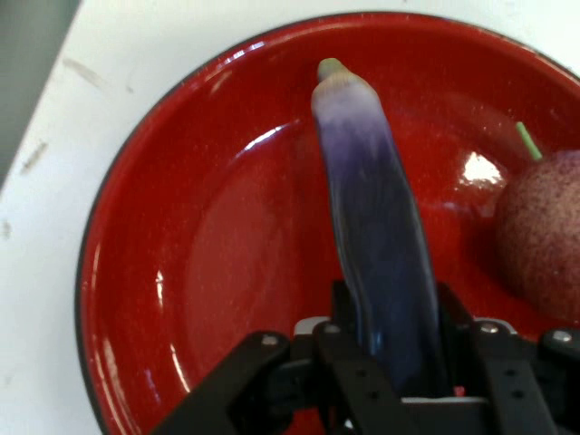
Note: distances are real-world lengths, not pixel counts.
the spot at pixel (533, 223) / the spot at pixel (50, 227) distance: 215 millimeters
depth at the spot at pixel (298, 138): 274 millimeters
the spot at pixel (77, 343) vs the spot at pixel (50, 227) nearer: The spot at pixel (77, 343)
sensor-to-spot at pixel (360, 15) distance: 261 millimeters
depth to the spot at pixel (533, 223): 203 millimeters
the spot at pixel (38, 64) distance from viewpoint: 320 millimeters
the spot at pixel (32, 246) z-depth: 264 millimeters
